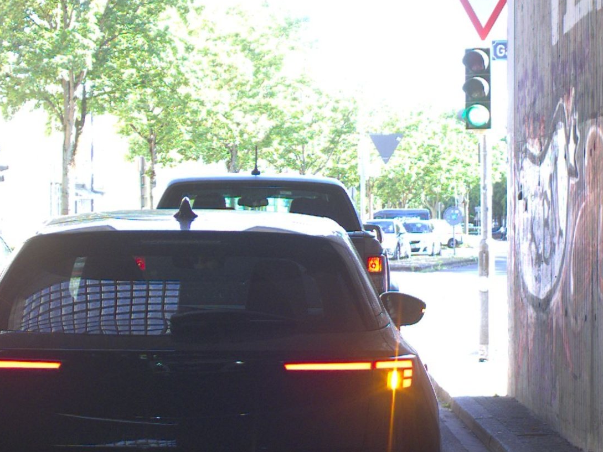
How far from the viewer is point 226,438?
5847 millimetres

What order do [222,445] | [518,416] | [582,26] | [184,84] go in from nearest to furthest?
[222,445] → [582,26] → [518,416] → [184,84]

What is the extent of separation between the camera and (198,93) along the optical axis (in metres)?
60.4

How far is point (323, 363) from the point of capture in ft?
19.4

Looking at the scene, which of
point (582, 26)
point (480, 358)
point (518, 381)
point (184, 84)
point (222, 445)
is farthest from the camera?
point (184, 84)

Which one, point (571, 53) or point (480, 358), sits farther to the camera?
point (480, 358)

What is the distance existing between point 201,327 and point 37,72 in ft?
158

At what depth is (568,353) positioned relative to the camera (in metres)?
12.7

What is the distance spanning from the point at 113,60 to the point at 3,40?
11.7 feet

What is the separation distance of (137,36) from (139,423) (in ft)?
179

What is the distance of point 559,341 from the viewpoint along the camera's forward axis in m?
13.2

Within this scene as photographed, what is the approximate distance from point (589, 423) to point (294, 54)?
6422 cm

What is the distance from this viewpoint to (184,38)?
2175 inches

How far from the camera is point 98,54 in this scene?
173 feet

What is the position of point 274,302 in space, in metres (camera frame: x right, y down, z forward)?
(-0.09, 0.24, 6.08)

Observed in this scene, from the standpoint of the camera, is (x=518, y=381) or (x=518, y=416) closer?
(x=518, y=416)

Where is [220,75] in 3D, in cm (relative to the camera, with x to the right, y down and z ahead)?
(-260, -477, 6061)

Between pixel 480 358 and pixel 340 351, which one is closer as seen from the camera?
pixel 340 351

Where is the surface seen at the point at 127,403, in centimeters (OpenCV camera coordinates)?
(-53, 54, 583)

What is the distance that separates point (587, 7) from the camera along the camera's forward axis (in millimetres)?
11999

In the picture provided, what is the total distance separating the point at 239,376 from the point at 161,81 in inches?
2169

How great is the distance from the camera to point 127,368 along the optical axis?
19.1 ft

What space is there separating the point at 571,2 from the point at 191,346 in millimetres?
7319
